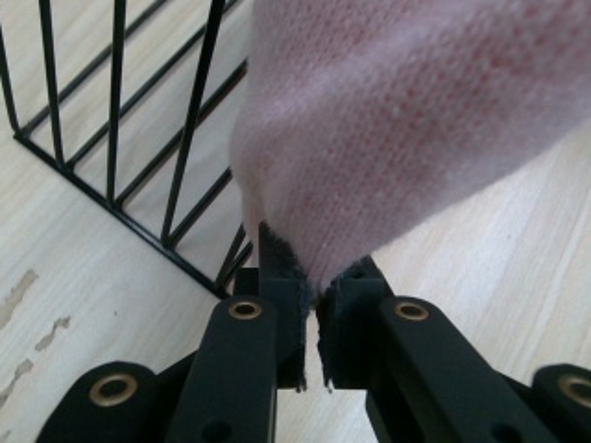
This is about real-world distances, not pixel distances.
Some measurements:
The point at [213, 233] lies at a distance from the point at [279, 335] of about 12 cm.
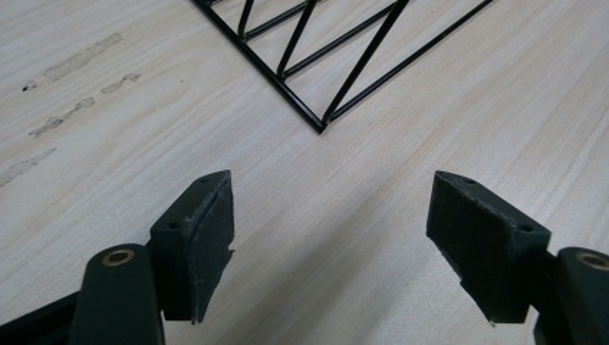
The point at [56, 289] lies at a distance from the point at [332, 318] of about 11 cm.
